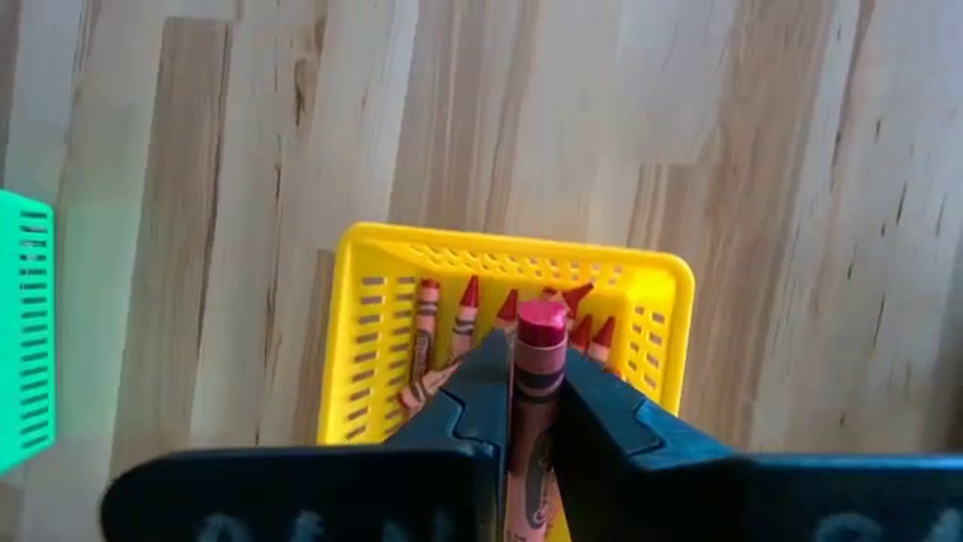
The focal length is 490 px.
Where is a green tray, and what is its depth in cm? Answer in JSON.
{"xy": [27, 405], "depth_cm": 23.7}
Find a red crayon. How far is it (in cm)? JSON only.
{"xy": [539, 337], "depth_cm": 8.0}
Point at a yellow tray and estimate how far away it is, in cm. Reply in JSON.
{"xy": [388, 255], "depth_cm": 17.9}
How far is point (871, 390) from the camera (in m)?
0.18
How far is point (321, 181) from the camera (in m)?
0.23
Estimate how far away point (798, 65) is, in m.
0.19
